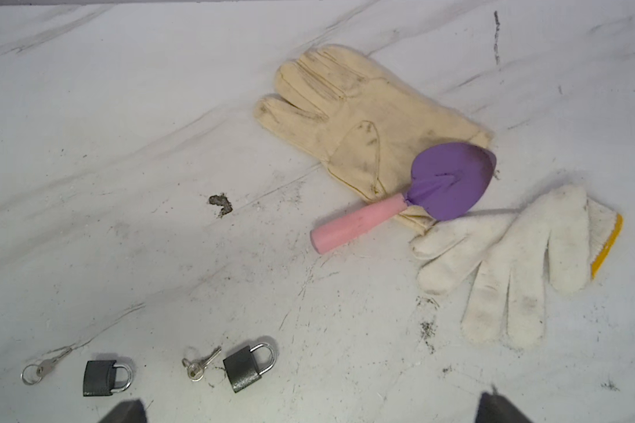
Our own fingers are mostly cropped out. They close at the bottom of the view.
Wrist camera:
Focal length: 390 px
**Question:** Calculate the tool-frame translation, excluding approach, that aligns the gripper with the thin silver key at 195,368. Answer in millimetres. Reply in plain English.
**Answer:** The in-plane displacement from the gripper axis to the thin silver key at 195,368 amounts to 109 mm left and 237 mm down.

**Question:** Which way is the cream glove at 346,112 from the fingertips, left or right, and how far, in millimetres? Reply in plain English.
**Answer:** Seen from the wrist camera, the cream glove at 346,112 is offset from the fingertips by 51 mm right.

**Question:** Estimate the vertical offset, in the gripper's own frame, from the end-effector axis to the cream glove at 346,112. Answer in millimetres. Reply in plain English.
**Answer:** The up/down move of the end effector in its own frame that lines it up with the cream glove at 346,112 is 37 mm down.

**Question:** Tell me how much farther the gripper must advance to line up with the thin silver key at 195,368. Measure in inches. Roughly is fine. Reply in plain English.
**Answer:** Along the tool axis, the thin silver key at 195,368 sits beyond the tool tip by 9 in.

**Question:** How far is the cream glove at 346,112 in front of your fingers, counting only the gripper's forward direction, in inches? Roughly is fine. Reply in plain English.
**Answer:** For the fingertips to be even with the cream glove at 346,112, the arm must advance 15 in.

